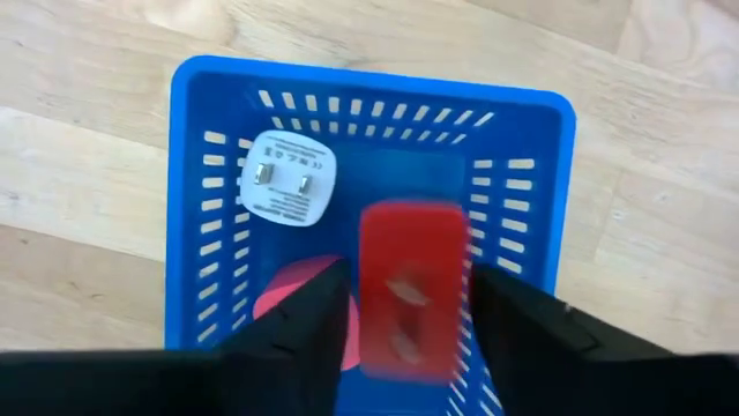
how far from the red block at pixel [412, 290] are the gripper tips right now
0.7 cm

